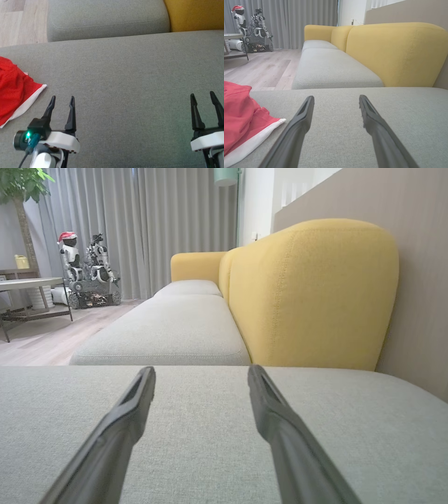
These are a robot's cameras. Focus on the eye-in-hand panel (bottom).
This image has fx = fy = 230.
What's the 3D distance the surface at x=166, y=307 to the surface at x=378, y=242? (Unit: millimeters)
854 millimeters

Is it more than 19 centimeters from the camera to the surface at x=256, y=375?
no

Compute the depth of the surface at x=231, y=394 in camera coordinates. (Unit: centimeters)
37.3 centimeters

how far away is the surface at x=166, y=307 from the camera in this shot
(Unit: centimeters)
113.2 centimeters

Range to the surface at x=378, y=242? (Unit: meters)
0.553 meters

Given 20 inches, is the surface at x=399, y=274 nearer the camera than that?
no

